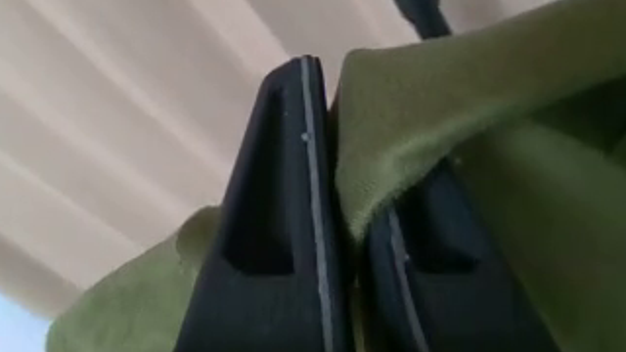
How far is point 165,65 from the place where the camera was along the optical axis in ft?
3.242

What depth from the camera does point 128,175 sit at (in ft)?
4.060

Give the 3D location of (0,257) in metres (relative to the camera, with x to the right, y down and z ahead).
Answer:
(-0.756, 0.196, 1.549)

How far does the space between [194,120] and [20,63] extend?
29.7 cm

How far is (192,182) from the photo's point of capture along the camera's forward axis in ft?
4.069

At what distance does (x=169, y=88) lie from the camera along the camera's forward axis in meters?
1.029

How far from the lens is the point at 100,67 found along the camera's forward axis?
3.284 ft

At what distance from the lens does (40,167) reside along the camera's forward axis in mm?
1243

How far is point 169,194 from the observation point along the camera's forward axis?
128.5 centimetres

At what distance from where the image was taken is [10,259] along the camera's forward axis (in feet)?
5.127

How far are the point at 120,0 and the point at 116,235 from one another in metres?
0.690

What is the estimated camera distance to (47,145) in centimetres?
118.1

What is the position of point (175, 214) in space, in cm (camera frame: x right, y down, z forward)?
(-28.4, 7.6, 133.4)

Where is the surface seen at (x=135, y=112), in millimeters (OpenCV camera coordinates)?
(-301, -110, 1082)
